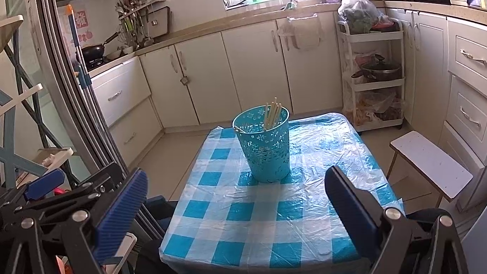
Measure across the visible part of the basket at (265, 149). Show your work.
Real size ~ 19.2 cm
Edges: (260, 106), (262, 182)
Apparent size = sqrt((262 - 260)**2 + (182 - 106)**2) = 76 px
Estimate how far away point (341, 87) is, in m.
1.35
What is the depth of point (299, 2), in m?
1.60
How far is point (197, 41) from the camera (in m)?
1.44
